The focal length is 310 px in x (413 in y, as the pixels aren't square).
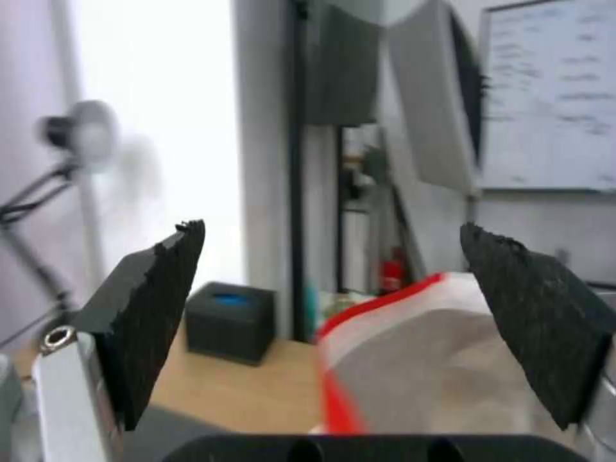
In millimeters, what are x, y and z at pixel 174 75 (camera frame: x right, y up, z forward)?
(-340, 293, 779)

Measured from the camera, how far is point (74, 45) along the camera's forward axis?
0.869 metres

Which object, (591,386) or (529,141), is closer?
(591,386)

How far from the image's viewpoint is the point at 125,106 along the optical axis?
2.783 ft

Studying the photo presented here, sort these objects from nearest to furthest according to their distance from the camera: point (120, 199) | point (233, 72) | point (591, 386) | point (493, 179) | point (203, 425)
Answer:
point (591, 386), point (203, 425), point (233, 72), point (120, 199), point (493, 179)

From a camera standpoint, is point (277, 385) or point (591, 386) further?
point (277, 385)

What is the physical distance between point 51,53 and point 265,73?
23.96 inches

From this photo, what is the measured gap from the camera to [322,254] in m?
1.229

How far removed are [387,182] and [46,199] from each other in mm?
2120

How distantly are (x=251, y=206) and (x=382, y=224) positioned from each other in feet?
6.877

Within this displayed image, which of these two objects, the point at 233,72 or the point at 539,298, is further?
the point at 233,72

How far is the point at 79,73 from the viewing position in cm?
88.2

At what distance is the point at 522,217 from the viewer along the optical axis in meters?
2.469

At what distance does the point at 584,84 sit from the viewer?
80.01 inches

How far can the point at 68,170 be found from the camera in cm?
73.3

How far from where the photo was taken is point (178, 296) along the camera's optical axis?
0.338ft

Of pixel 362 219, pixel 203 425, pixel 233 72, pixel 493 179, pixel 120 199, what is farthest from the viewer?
pixel 493 179

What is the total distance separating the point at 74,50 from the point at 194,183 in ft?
1.534

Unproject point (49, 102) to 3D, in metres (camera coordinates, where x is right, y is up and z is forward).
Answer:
(-0.754, 0.278, 0.897)

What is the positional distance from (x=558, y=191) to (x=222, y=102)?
246.8 centimetres

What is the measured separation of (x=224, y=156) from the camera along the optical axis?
2.530ft

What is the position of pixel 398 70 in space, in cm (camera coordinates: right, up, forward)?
(47.1, 64.2, 165.9)

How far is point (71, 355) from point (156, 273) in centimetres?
2.8
